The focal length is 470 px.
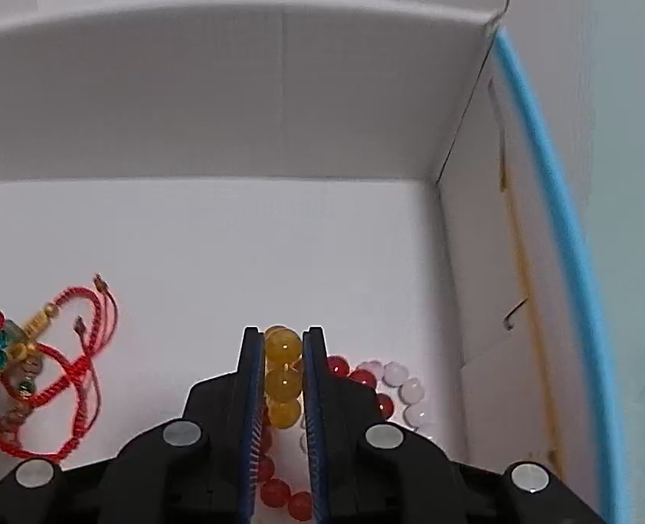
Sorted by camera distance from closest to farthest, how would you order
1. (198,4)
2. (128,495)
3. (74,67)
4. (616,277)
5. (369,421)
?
(128,495)
(369,421)
(198,4)
(74,67)
(616,277)

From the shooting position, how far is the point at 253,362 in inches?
4.25

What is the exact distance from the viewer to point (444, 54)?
0.631 ft

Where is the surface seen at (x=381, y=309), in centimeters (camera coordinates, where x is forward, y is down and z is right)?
(24.3, 2.5, 3.1)

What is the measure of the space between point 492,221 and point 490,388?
7.2cm

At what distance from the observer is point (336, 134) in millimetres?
241

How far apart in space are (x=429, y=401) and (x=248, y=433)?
0.16 m

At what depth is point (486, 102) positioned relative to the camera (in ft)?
0.63

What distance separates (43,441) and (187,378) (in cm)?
8.6

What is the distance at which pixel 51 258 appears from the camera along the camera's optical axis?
0.24 m

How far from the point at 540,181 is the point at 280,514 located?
175 millimetres

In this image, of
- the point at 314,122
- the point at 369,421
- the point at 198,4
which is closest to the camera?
the point at 369,421

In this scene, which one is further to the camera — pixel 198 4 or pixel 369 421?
pixel 198 4

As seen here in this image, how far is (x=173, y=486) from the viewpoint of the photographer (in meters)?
0.07

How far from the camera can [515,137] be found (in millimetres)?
166

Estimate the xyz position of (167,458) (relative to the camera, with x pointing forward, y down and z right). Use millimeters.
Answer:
(71, 33, -25)

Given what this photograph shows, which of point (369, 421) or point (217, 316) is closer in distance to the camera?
point (369, 421)

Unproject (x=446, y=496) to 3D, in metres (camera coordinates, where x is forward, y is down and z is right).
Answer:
(0.065, 0.036, 0.019)

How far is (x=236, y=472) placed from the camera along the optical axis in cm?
7.4

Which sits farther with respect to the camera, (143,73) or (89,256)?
(89,256)

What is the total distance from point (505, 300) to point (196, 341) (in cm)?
14.7

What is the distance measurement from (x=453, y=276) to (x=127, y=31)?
0.20 meters

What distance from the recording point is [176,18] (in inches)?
6.82
